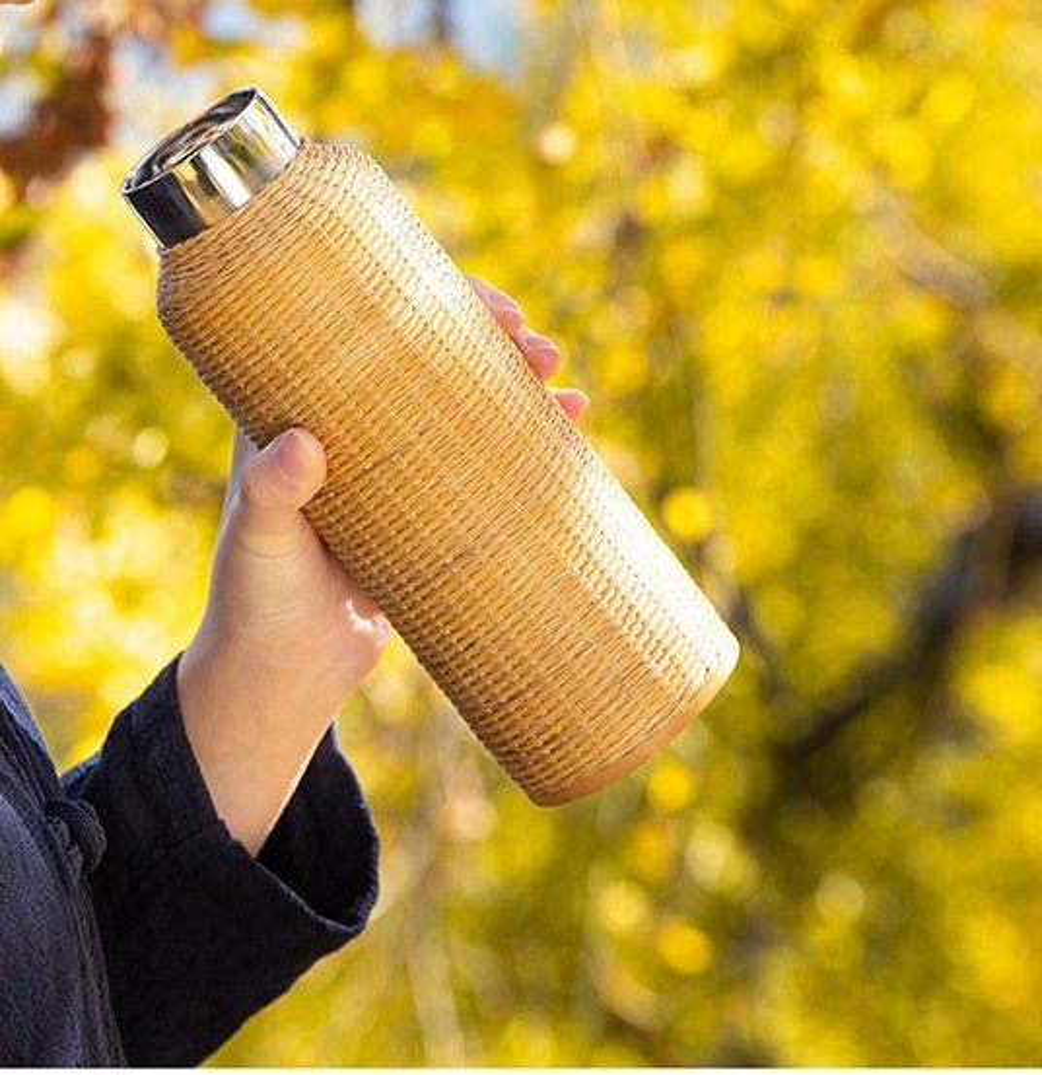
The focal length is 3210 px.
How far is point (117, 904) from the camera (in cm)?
100.2
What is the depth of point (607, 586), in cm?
94.1
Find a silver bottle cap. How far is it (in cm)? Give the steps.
Location: (210, 166)
Endpoints: (140, 218), (278, 115)
Apparent size = √((278 - 140)² + (218 - 115)²) = 172 px
True size ≈ 4.8 cm
Distance = focal length × true size / apparent size = 3210 × 4.8 / 172 = 89.6 cm
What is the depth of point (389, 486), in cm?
91.9
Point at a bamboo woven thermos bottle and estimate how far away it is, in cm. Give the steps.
Location: (430, 450)
Endpoints: (185, 129), (658, 747)
Apparent size = √((658 - 185)² + (747 - 129)²) = 778 px
True size ≈ 22.4 cm
Distance = focal length × true size / apparent size = 3210 × 22.4 / 778 = 92.4 cm
